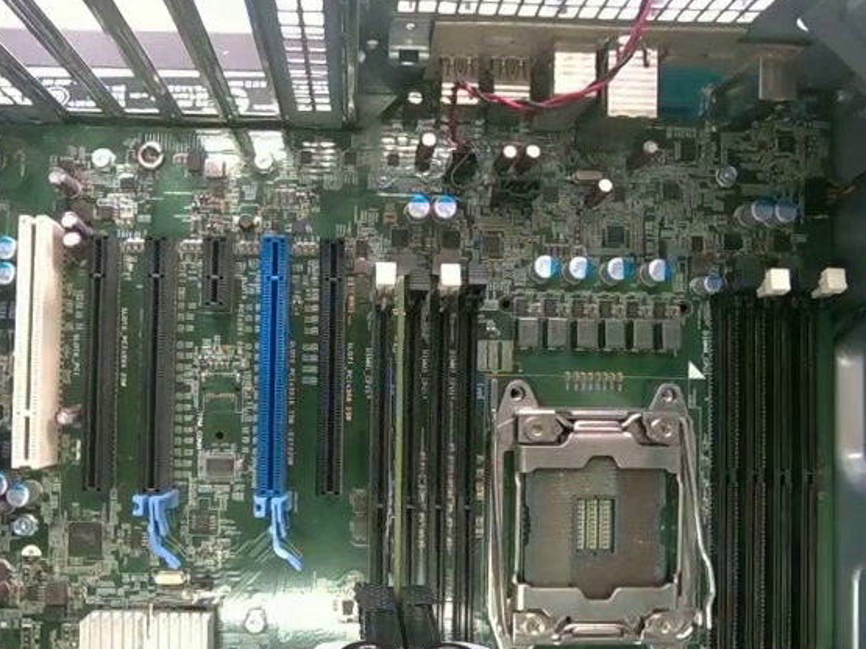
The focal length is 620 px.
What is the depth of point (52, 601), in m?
0.220
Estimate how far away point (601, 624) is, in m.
0.221
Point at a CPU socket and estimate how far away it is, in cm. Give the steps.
Location: (596, 551)
Endpoints: (599, 409), (599, 643)
Size in pixels = 643 − 409 = 234 px
Actual size ≈ 8.5 cm
Distance from the camera = focal length × actual size / size in pixels = 620 × 8.5 / 234 = 22.5 cm
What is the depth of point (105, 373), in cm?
21.8
